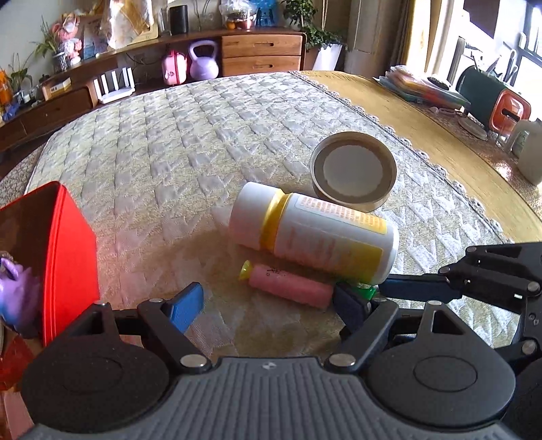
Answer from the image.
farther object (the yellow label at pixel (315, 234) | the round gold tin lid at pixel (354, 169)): The round gold tin lid.
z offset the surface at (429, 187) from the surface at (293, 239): 9.6cm.
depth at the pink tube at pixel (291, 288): 15.3cm.
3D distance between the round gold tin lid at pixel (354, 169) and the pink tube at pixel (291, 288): 11.7cm.
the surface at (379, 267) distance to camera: 13.9cm.
